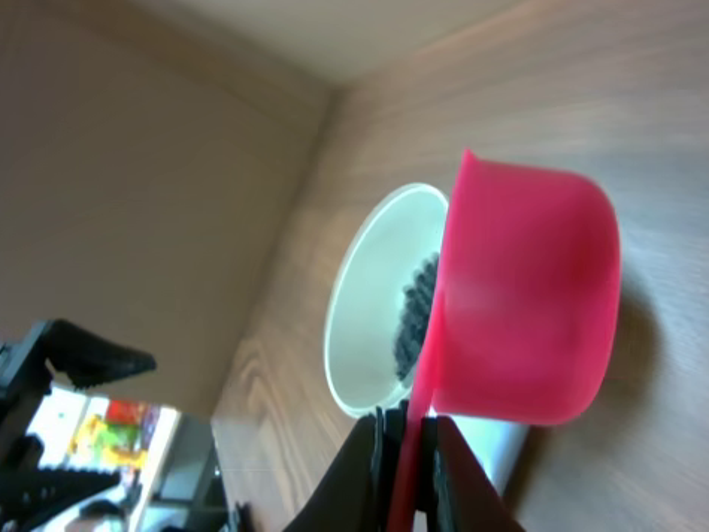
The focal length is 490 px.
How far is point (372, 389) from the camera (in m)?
0.38
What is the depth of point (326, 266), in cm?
76.2
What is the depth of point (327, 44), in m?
0.84
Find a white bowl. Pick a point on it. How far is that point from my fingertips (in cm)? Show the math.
Where the fingertips would meet: pixel (407, 440), depth ≈ 9.5 cm
White bowl: pixel (399, 239), depth ≈ 41.0 cm
Ahead = object depth − fingertip depth = 41.0 − 9.5 = 31.5 cm
Right of the fingertips ≈ -0.8 cm
Down from the fingertips ≈ -5.3 cm
Straight-line distance = √(ahead² + right² + down²) = √(31.5² + (-0.8)² + (-5.3)²) = 32.0 cm
